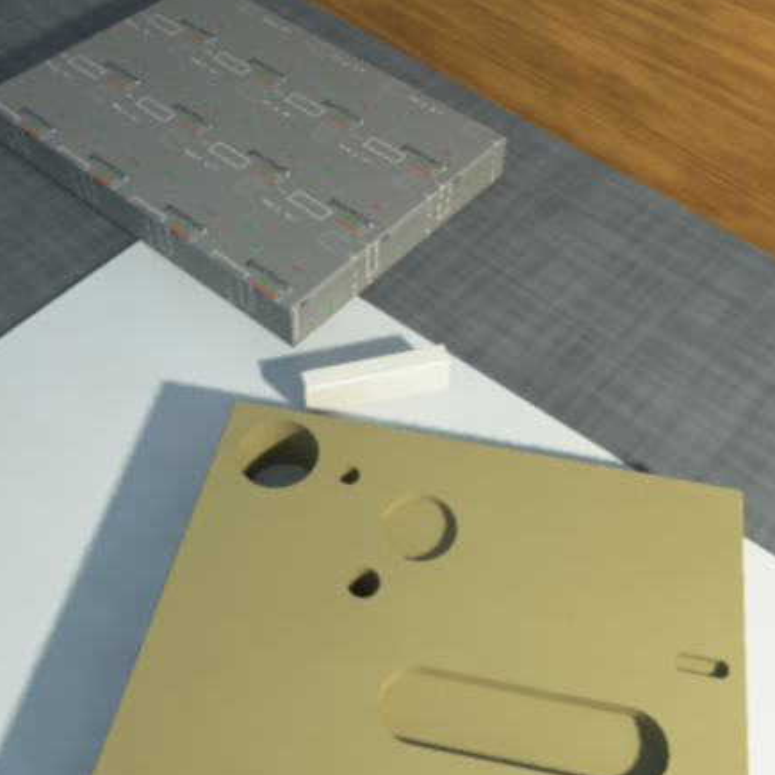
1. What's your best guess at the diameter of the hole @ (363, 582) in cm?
1 centimeter
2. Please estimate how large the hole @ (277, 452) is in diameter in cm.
3 centimeters
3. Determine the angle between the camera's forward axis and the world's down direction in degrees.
37 degrees
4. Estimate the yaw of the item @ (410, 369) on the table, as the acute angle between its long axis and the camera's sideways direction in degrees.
15 degrees
